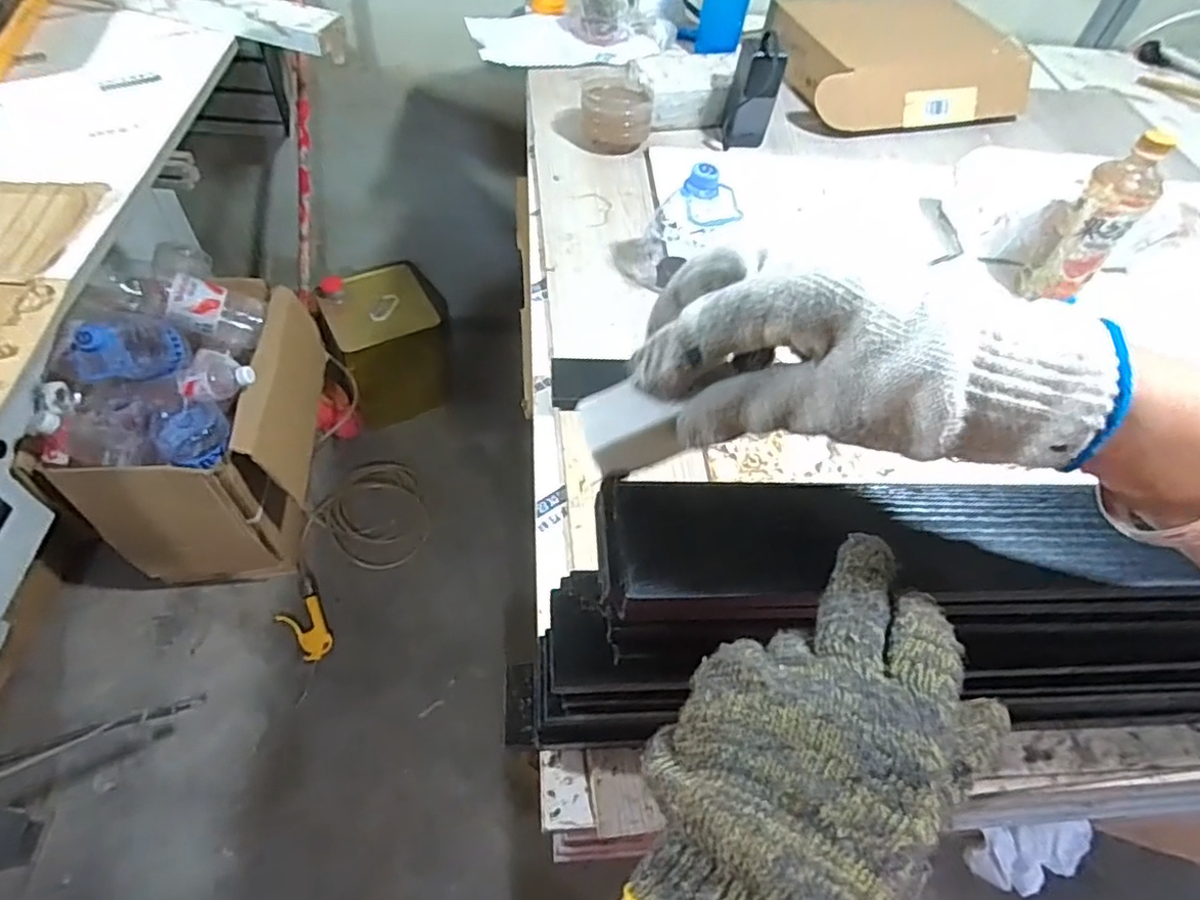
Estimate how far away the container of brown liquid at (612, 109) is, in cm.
91.9
